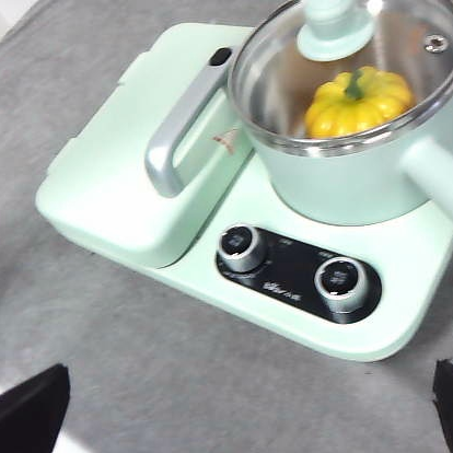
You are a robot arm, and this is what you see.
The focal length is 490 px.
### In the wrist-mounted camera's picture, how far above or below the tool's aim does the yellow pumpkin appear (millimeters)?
Jog 49 millimetres up.

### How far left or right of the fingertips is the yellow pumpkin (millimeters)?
Around 77 millimetres to the right.

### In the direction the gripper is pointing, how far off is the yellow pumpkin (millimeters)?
Still 266 millimetres.

